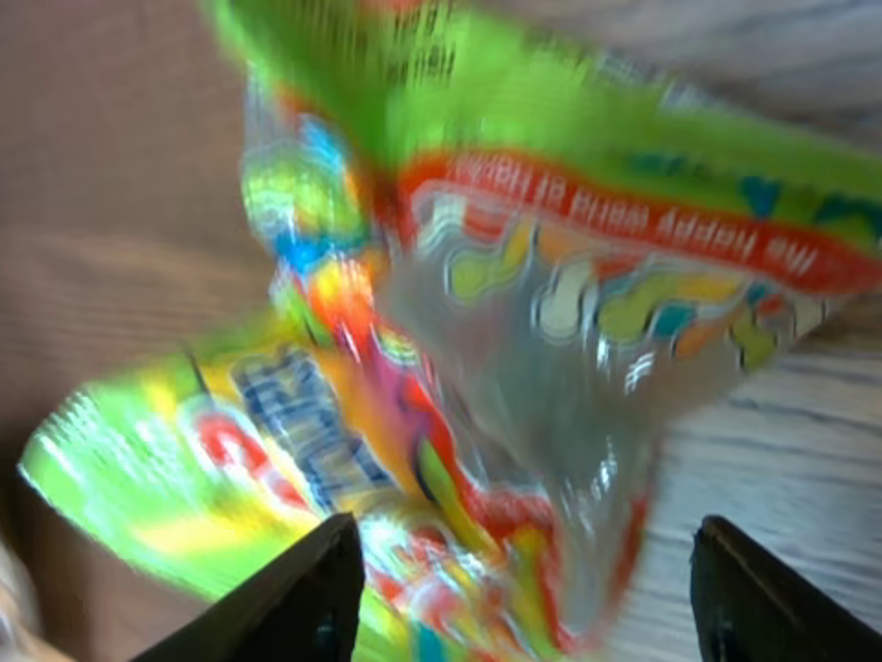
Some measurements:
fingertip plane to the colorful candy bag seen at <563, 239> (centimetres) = 3.1
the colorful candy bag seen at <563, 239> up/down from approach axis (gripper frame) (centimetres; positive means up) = 4.1
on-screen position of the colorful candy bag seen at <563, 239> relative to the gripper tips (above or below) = above
